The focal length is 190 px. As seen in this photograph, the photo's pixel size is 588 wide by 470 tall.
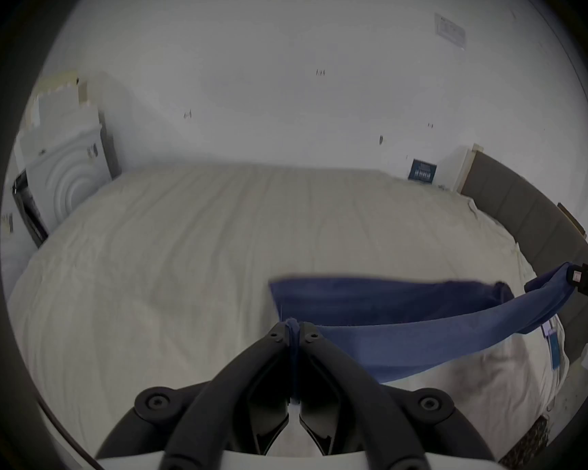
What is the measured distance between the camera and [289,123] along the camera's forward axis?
80.3cm

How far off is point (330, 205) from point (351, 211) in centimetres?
6.6

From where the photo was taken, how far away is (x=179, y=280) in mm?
314

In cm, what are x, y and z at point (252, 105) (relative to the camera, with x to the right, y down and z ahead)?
(-18.9, -59.5, 74.9)

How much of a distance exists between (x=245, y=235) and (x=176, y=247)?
6.37 inches

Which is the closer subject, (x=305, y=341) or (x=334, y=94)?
(x=305, y=341)

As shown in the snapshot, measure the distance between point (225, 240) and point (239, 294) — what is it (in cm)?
14.7

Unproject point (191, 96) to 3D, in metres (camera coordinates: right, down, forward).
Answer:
(-0.498, -0.679, 0.697)

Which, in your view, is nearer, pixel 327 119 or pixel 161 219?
pixel 161 219

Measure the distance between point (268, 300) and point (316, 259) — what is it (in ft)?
0.45

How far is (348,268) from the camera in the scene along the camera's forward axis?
14.71 inches

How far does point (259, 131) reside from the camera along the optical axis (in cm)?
82.7

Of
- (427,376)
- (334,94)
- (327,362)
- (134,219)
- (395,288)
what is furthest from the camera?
(334,94)

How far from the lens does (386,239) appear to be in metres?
0.46

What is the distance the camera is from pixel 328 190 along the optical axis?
0.66 metres

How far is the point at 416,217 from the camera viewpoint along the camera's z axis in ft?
1.85

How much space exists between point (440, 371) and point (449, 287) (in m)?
0.20

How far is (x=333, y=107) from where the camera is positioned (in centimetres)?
74.7

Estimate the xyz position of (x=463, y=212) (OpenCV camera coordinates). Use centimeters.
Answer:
(75.2, -10.8, 63.8)

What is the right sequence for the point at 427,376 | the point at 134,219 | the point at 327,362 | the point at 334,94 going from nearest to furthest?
the point at 327,362
the point at 427,376
the point at 134,219
the point at 334,94

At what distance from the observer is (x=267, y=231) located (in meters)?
0.45

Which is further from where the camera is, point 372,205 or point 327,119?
point 327,119

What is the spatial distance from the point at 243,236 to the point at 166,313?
0.759ft
